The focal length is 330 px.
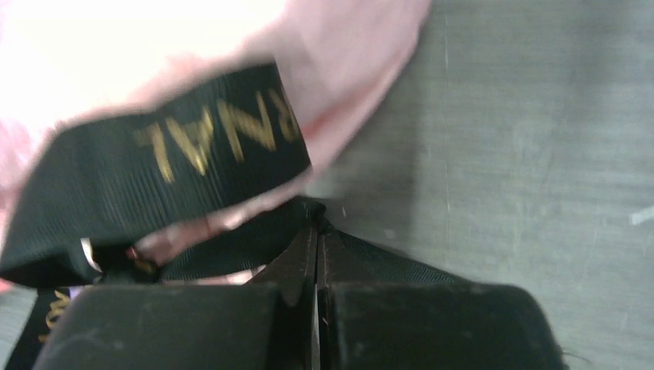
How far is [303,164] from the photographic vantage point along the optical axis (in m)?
0.11

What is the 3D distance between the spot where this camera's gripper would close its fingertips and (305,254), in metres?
0.05

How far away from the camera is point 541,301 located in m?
0.13

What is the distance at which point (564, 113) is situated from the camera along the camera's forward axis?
111mm

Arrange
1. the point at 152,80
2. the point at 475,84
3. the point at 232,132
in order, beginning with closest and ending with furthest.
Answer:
1. the point at 232,132
2. the point at 475,84
3. the point at 152,80

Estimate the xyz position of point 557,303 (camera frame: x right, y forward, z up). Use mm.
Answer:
(92, 129, -45)

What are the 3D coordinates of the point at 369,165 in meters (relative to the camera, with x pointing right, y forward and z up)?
(0.019, 0.135, 0.010)

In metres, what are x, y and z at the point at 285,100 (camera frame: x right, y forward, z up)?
(-0.012, 0.106, 0.028)

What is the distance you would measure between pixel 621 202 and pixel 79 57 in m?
0.23

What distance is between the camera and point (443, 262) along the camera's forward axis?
13.8 cm

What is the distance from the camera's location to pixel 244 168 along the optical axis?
0.10 metres

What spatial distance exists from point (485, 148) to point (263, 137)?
0.08 meters

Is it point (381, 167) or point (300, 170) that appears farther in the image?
point (381, 167)

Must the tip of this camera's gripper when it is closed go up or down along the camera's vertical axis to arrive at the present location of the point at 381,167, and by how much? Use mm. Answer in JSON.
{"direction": "up", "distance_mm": 27}

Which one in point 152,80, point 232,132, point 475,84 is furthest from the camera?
point 152,80

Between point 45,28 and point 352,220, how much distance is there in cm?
16.9

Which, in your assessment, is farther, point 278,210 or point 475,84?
point 278,210

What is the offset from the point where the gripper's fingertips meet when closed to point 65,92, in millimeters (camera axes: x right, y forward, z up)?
(-123, 11, 65)

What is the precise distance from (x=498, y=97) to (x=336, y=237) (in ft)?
0.25

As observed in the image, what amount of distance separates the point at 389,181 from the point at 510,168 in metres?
0.04

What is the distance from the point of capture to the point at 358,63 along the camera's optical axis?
120mm

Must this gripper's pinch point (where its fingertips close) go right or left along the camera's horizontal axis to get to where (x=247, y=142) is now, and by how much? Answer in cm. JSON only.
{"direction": "left", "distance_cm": 1.9}

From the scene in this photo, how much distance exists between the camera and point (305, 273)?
8.7 centimetres

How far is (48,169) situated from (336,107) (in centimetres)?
10.1

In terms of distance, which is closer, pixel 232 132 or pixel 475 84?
pixel 232 132

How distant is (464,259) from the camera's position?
0.14 m

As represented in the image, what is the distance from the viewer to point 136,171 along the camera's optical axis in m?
0.10
